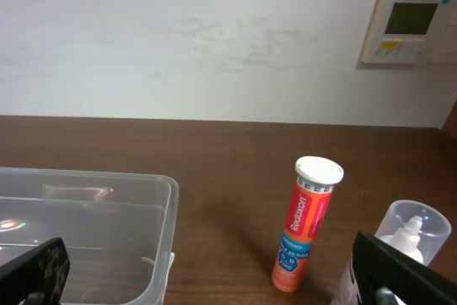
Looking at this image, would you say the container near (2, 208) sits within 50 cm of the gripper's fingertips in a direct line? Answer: yes
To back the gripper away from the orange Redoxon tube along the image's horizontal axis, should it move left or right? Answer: left
